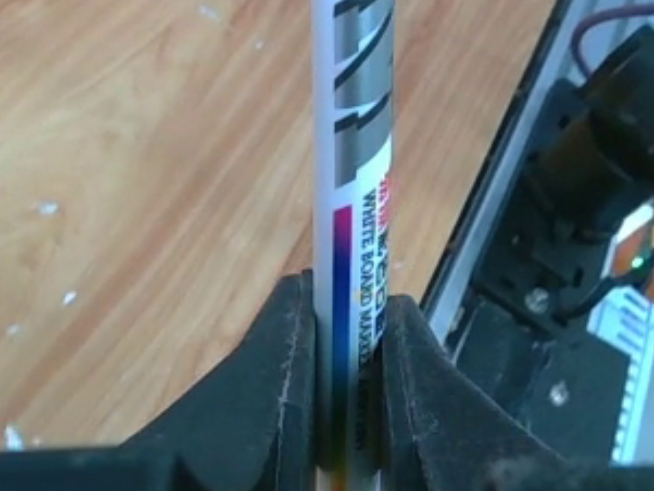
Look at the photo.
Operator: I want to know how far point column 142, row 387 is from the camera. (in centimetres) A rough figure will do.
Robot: 35
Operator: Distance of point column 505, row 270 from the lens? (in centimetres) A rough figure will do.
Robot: 46
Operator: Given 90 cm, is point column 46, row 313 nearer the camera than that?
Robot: yes
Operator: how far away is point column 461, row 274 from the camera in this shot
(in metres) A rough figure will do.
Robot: 0.45
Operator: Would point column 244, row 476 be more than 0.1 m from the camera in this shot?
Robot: no
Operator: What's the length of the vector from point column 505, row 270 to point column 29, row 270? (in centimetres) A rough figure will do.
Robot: 24
